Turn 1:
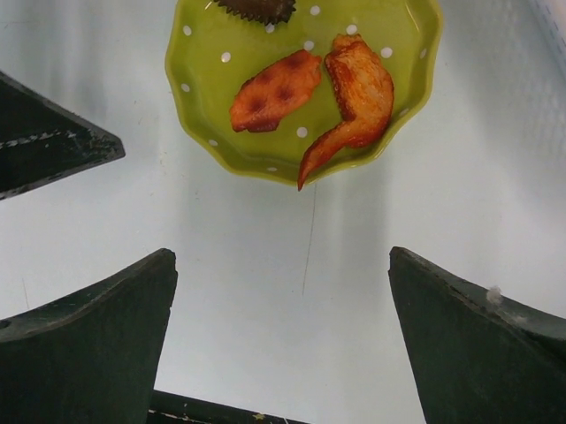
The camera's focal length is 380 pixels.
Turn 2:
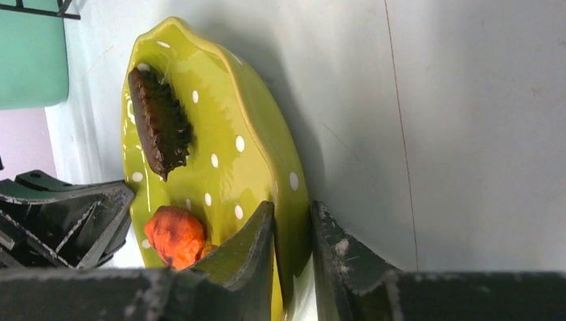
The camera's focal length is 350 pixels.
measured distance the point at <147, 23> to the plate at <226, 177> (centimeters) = 14.7
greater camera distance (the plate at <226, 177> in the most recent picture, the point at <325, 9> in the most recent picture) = plate at <226, 177> in the most recent picture
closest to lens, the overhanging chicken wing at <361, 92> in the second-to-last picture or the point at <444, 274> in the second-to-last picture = point at <444, 274> in the second-to-last picture
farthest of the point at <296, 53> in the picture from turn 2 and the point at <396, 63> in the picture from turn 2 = point at <296, 53> in the picture from turn 2
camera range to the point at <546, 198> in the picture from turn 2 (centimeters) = 8.7
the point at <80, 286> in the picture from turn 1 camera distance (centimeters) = 32.8
